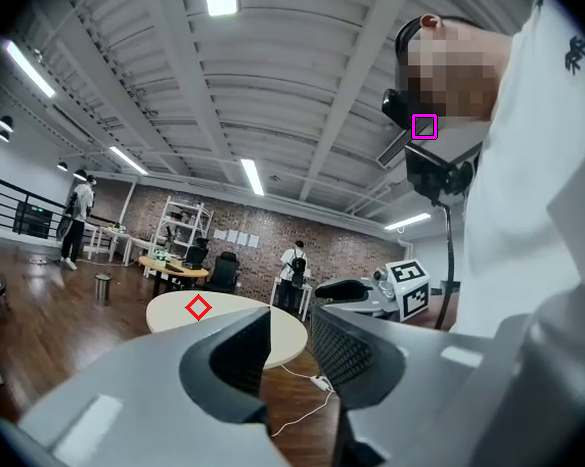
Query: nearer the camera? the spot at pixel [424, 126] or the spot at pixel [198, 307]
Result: the spot at pixel [198, 307]
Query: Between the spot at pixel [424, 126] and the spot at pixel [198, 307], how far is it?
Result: about 2.04 metres
